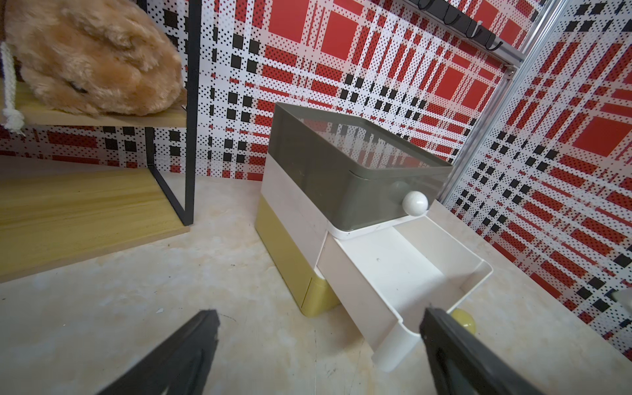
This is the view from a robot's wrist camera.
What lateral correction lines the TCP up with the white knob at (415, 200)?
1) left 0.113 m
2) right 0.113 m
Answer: 2
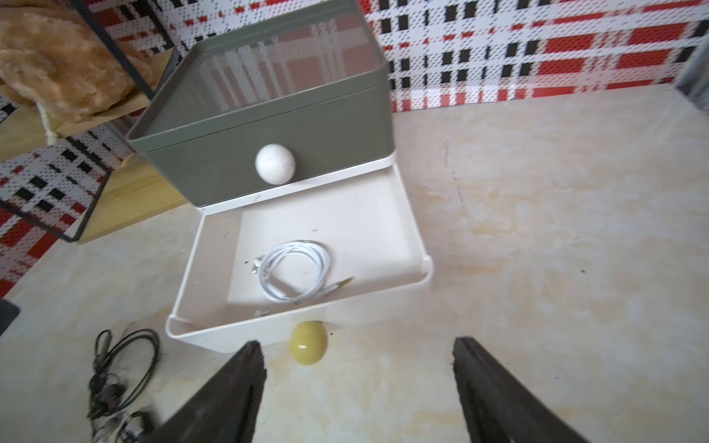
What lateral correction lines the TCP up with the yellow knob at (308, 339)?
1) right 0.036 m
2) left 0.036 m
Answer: 2
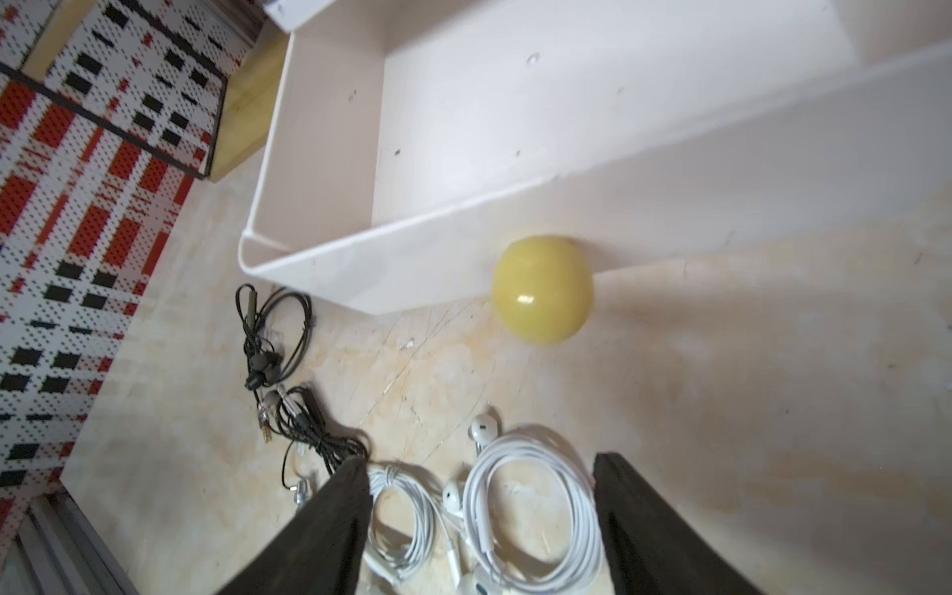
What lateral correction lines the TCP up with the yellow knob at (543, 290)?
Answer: right 0.016 m
